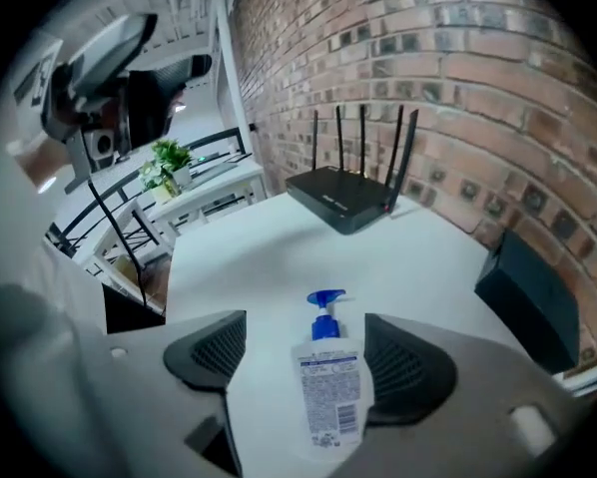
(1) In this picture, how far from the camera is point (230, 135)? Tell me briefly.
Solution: Somewhere near 122.9 cm.
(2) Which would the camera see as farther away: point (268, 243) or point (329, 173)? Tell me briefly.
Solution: point (329, 173)
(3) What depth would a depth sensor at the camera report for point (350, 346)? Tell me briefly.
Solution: Somewhere near 12.3 cm.
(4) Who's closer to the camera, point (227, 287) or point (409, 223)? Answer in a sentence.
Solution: Point (227, 287) is closer.
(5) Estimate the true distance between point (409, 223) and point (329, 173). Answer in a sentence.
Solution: I'd say 24.6 cm.
